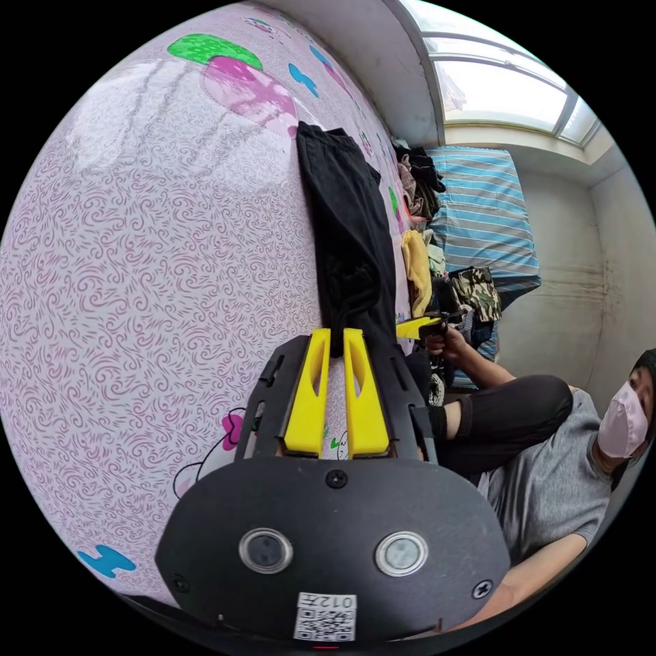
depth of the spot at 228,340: 0.096 metres
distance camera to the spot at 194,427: 0.074 metres
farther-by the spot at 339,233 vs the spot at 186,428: 0.097 metres
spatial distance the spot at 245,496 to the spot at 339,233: 0.193 metres
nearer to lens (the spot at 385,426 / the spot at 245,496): the spot at 245,496
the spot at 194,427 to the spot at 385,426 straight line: 0.089 metres
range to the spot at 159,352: 0.064 metres
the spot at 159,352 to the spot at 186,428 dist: 0.038 metres
